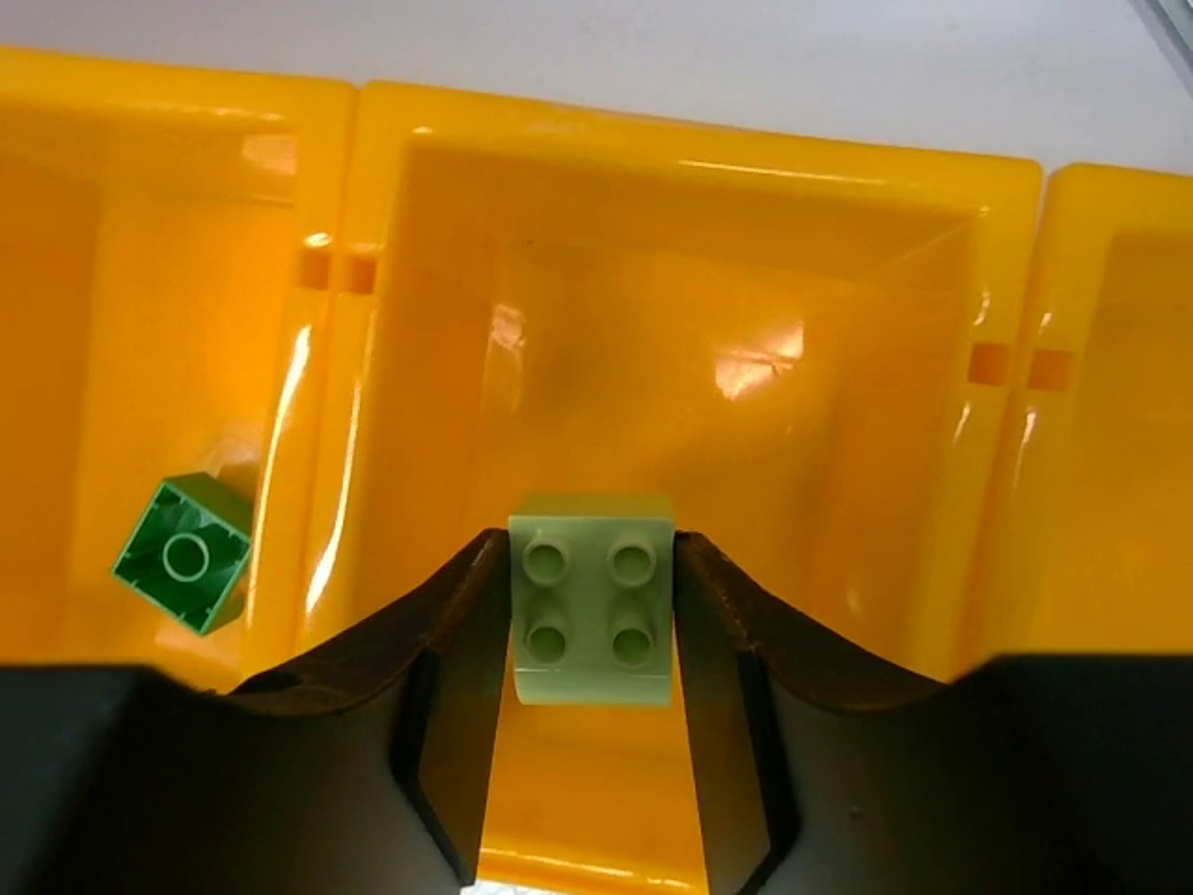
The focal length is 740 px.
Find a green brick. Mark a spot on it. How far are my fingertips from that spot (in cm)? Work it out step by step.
Where the fingertips would meet: at (590, 547), depth ≈ 14.9 cm
Green brick: at (589, 564), depth ≈ 13.9 cm
Ahead = object depth − fingertip depth = 13.9 − 14.9 = -1.0 cm
Right of the fingertips ≈ 0.0 cm
Down from the fingertips ≈ 0.2 cm
Total distance = √(ahead² + right² + down²) = √((-1.0)² + 0.0² + 0.2²) = 1.0 cm
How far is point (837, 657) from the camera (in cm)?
8.3
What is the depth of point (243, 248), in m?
0.210
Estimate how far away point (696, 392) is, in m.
0.201
